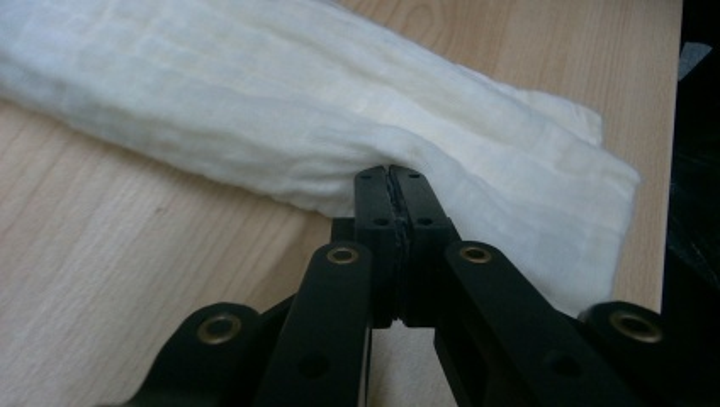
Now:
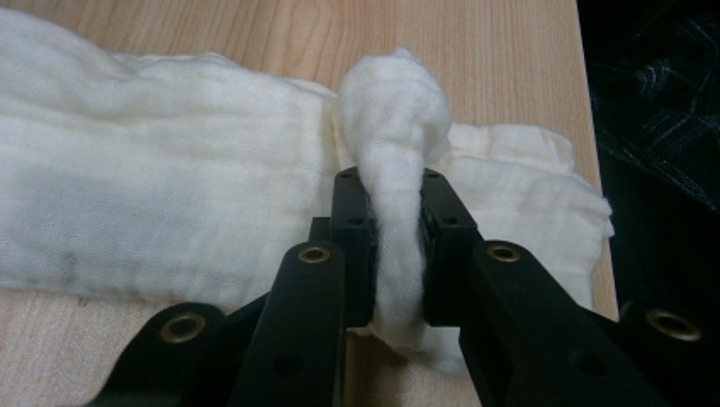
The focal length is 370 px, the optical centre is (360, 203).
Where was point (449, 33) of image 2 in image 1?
[547, 72]
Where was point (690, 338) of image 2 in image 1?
on the gripper
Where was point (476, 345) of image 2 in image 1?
on the gripper
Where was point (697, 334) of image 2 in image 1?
on the gripper
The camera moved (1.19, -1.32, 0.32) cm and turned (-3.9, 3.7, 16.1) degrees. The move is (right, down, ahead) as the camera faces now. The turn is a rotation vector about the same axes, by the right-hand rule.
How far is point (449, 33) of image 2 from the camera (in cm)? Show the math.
Match in image 1: (547, 72)
Lens distortion: small
Corrected for the turn = (547, 72) rotated by (3.9, -3.7, -16.1) degrees = (477, 3)
Shift in y = 3 − 33 = -30 px
Pixels from centre = 3 − 203 = -200 px
Depth = (focal length × move down − pixels from centre × move ahead) / shift = (370 × (-1.32) − (-200) × 0.32) / (-30) = (-488.4 − (-64)) / (-30) = -424.4 / (-30) = 14.1 cm
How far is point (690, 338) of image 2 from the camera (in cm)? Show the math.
Match in image 1: it moves with the camera, so can't triangulate
Estimated depth ≈ 5.4 cm
